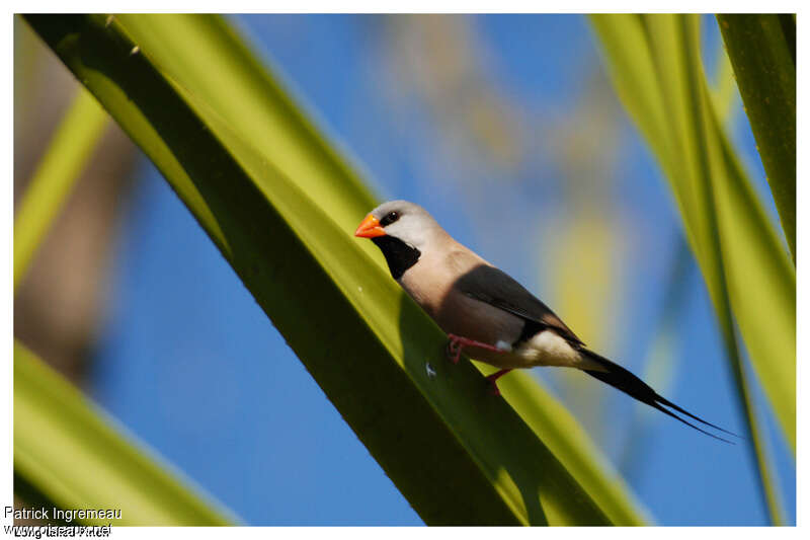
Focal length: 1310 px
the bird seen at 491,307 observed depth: 0.48 m
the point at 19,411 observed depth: 0.31 m
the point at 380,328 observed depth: 0.30 m
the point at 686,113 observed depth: 0.33 m
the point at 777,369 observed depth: 0.34 m
